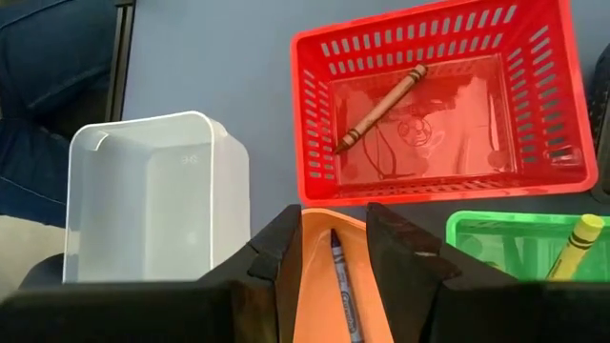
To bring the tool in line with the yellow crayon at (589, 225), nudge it right.
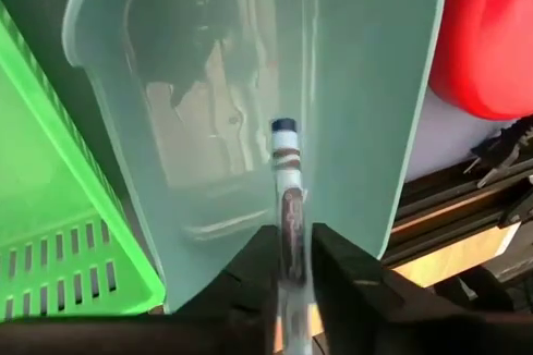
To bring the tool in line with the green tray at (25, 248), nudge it left.
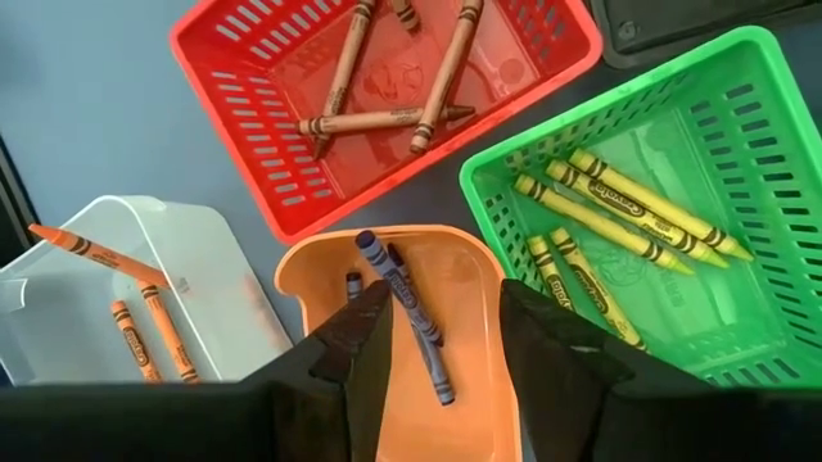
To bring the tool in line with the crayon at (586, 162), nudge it right.
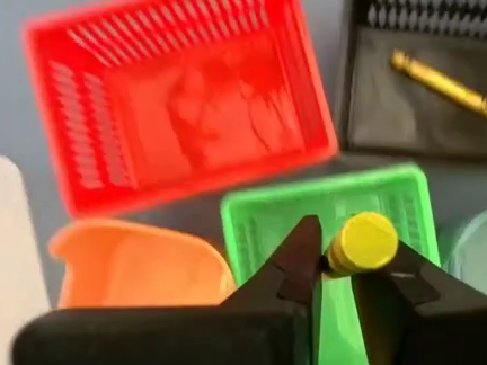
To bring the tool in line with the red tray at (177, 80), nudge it left.
